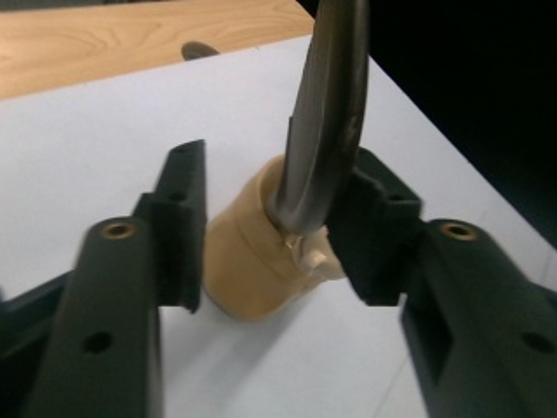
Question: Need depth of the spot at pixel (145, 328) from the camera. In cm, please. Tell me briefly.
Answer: Close to 5.5 cm.

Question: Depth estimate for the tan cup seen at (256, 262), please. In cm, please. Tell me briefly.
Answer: Depth: 18.9 cm.

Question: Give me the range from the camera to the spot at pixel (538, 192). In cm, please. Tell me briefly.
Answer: 69.2 cm.

